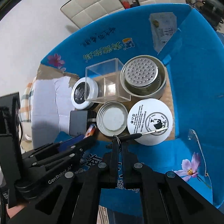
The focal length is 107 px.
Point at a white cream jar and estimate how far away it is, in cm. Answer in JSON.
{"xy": [150, 120], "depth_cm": 13.7}
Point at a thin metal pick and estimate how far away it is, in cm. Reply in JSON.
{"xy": [148, 133], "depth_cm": 13.7}
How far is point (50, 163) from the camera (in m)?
0.092
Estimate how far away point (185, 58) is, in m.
0.111
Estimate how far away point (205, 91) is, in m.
0.087
